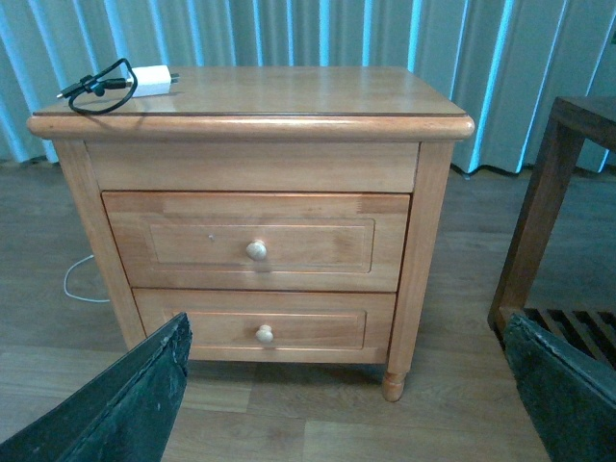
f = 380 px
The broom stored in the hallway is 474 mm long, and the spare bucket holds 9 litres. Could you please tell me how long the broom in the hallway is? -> 474 mm
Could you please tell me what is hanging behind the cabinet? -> A blue curtain
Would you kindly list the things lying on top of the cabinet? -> A white plug-like device, a black cable
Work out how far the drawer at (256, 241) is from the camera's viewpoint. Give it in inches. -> The distance from the camera to the drawer at (256, 241) is 19.1 in.
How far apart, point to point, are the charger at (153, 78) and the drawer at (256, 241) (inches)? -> The charger at (153, 78) and the drawer at (256, 241) sit about 9.3 in from each other.
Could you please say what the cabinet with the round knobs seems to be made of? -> Wood
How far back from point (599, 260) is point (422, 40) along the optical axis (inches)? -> The extra depth of point (422, 40) over point (599, 260) is 10.7 in.
